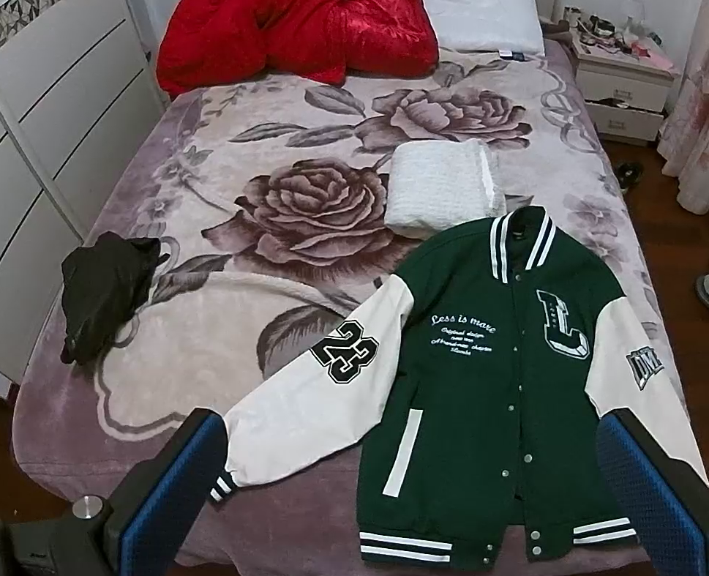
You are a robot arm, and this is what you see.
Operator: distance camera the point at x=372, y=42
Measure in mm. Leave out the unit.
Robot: 1209
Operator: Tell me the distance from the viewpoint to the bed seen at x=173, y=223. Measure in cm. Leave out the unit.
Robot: 103.5
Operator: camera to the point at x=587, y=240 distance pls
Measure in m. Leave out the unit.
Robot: 0.880
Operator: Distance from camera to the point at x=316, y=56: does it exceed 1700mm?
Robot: nope
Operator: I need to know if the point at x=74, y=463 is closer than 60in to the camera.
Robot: yep
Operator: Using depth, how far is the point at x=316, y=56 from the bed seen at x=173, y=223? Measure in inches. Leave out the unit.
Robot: 27.2
